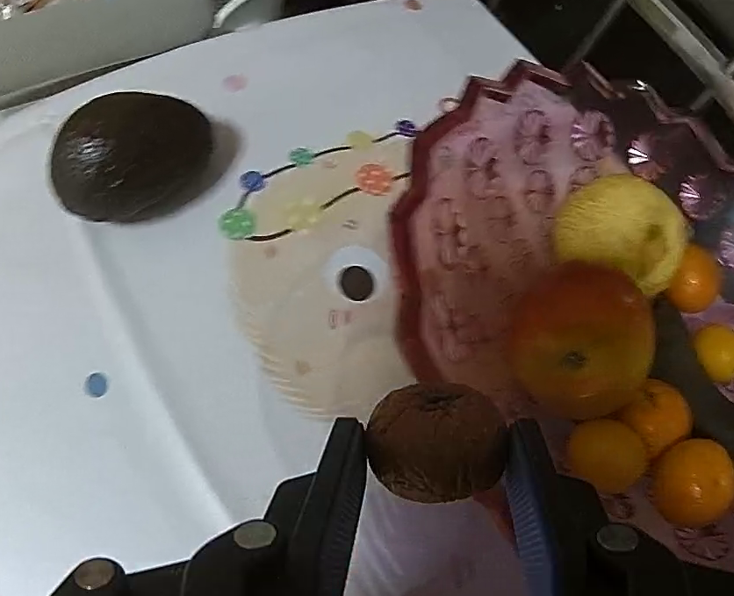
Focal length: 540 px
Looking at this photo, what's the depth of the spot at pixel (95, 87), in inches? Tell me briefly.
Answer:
In this image, the depth of the spot at pixel (95, 87) is roughly 10.4 inches.
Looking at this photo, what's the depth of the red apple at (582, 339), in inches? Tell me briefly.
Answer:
In this image, the depth of the red apple at (582, 339) is roughly 8.1 inches.
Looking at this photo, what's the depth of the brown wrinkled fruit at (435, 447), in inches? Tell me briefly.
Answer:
In this image, the depth of the brown wrinkled fruit at (435, 447) is roughly 4.3 inches.
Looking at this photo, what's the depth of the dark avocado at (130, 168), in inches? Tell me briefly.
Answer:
In this image, the depth of the dark avocado at (130, 168) is roughly 8.2 inches.
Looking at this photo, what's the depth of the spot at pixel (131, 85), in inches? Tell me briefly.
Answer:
In this image, the depth of the spot at pixel (131, 85) is roughly 10.6 inches.
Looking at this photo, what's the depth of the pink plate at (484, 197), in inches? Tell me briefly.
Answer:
In this image, the depth of the pink plate at (484, 197) is roughly 9.8 inches.
